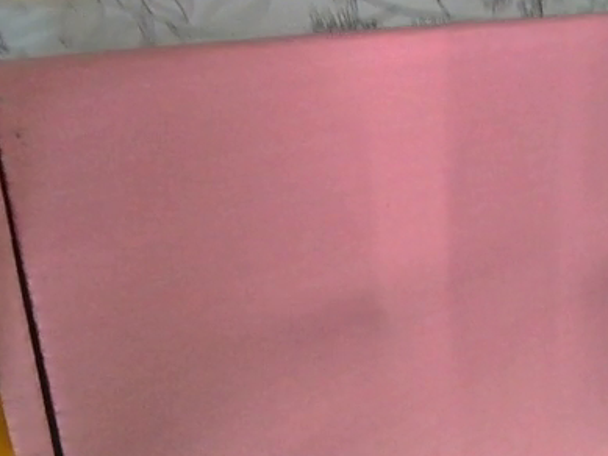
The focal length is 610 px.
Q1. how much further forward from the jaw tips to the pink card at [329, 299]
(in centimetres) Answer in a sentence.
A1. Counting only the direction the gripper points, the pink card at [329, 299] is ahead of the jaw tips by 1.8 centimetres.

